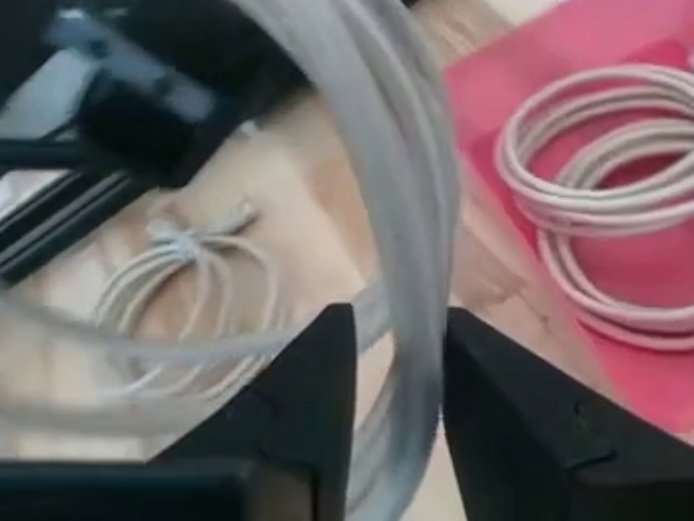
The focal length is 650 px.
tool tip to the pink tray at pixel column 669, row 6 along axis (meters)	0.352
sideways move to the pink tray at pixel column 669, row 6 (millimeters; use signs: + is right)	+208
